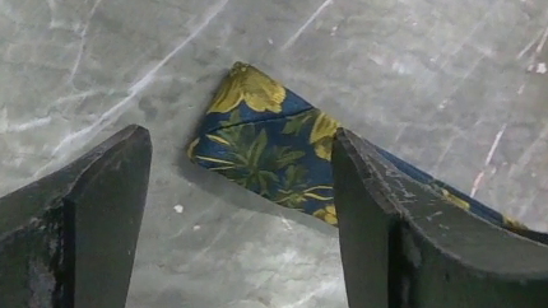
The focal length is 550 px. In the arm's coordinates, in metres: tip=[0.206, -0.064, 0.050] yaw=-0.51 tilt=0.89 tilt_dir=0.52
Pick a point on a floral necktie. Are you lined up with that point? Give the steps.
Floral necktie: at (264, 139)
Where the gripper would land, going straight down: (173, 105)
Error right in the image ≈ 0.026 m
Error up in the image ≈ -0.012 m
Image right, in the arm's axes = (cos(yaw), sin(yaw)) = (cos(-0.51), sin(-0.51)) = (0.873, -0.488)
Image up, in the arm's axes = (-sin(yaw), cos(yaw)) = (0.488, 0.873)
Move = error right × image right + error up × image up = 0.026 × (0.873, -0.488) + (-0.012) × (0.488, 0.873) = (0.017, -0.023) m
Target = tip + move = (0.206, -0.064) + (0.017, -0.023) = (0.223, -0.087) m
Distance to move = √(0.017² + (-0.023)²) = 0.029 m
Lined up (within 0.02 m)? 0.029 ≥ 0.02, so no
